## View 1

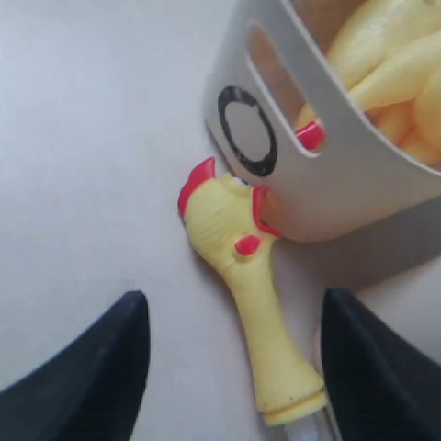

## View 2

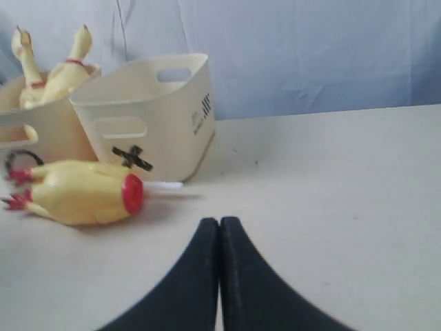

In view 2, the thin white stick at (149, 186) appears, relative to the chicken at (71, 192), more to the right.
